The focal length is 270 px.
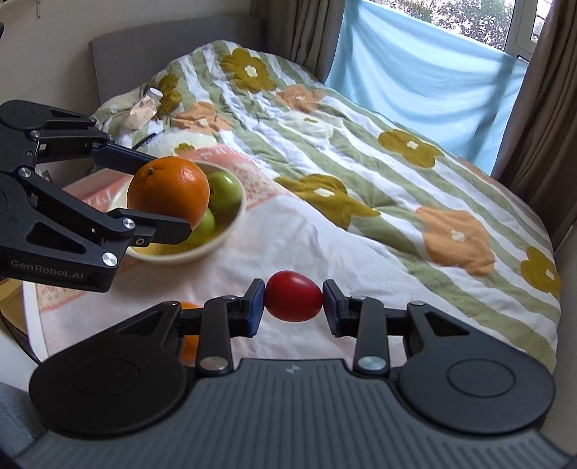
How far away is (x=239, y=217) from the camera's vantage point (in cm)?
32.8

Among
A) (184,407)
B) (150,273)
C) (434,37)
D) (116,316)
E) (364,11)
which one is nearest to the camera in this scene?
(184,407)

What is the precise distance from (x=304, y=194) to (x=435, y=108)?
3.467ft

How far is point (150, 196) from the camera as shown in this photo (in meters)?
0.145

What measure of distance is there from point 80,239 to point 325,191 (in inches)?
25.92

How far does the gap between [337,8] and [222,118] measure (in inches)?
38.06

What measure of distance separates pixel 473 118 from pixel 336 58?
900mm

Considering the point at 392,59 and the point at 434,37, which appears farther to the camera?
the point at 392,59

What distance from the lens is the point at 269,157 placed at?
0.851 metres

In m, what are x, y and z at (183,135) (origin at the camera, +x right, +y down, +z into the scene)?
(-0.372, -0.300, 0.837)

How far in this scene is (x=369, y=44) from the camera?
1.262 meters

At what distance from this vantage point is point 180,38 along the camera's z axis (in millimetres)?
1081

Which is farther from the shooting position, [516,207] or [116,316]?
[516,207]

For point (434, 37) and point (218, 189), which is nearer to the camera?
point (218, 189)

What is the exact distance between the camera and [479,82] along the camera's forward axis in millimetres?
973

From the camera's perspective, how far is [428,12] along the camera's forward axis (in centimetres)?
101.4

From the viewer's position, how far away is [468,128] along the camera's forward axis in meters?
1.140

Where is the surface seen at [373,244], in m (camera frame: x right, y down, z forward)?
(0.192, 0.050, 0.610)

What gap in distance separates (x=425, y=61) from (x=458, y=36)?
253 millimetres

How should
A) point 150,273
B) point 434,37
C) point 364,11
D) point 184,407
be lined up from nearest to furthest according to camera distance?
point 184,407, point 150,273, point 434,37, point 364,11

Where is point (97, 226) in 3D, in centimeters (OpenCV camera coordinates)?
(-8.6, 0.1, 9.7)

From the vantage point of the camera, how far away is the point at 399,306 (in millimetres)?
297

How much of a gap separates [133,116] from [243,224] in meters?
0.835
